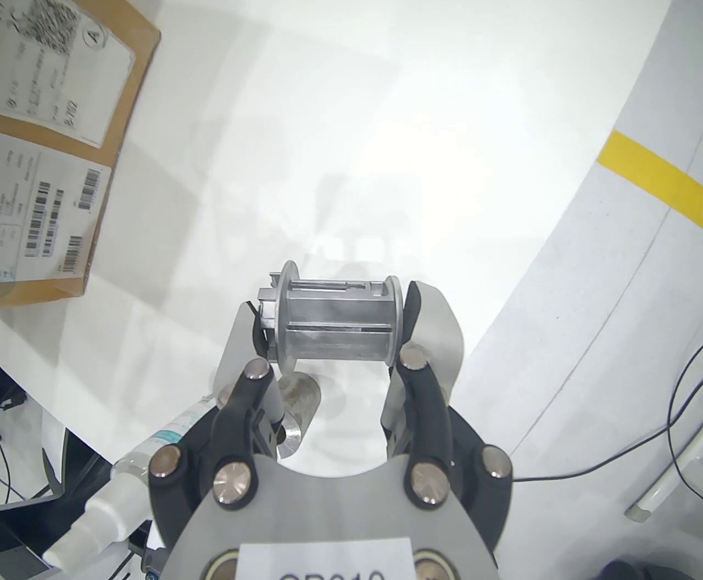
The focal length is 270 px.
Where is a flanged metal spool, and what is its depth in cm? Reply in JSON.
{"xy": [341, 330], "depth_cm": 10.9}
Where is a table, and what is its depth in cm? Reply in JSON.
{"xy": [385, 137], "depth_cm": 16.7}
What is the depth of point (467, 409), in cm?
75.8
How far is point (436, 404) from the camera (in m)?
0.07
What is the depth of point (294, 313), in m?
0.11
